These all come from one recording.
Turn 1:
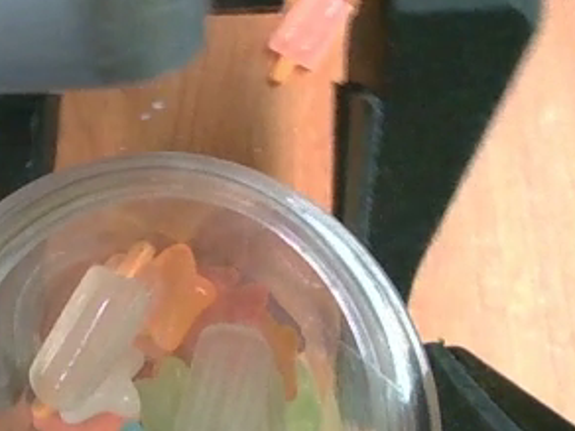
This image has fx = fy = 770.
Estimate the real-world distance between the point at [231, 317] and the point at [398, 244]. ~0.03 metres
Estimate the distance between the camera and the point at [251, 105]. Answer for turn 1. Its depth is about 0.23 metres.
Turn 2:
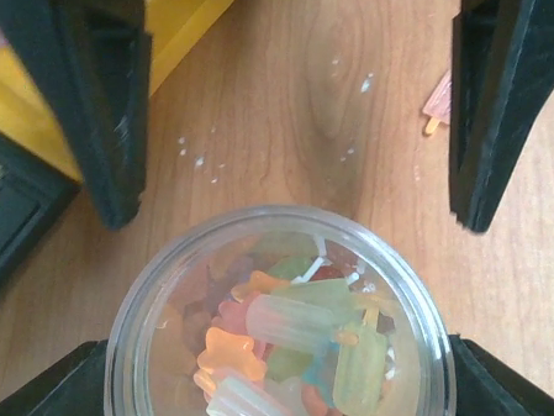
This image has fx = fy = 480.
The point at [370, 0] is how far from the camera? Somewhere near 0.24 metres.
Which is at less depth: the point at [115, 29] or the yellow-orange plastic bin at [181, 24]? the point at [115, 29]
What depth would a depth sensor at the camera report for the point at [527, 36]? Estimated at 0.10 metres.
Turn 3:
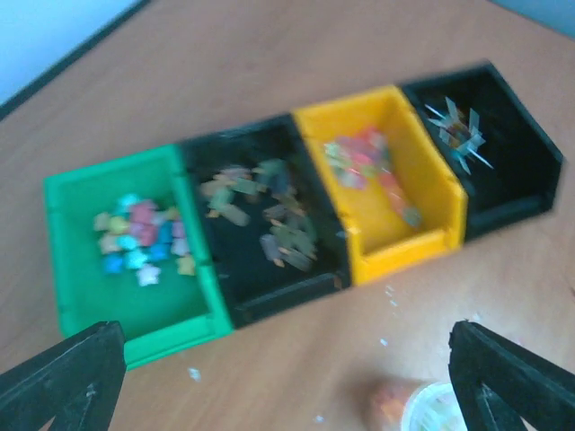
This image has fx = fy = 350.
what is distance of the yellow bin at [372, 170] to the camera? 0.41 metres from the camera.
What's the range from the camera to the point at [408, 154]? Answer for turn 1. Looks like 0.12 metres.
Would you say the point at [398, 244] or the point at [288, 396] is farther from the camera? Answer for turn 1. The point at [398, 244] is farther.
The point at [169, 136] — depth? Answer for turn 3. 0.43 metres from the camera.
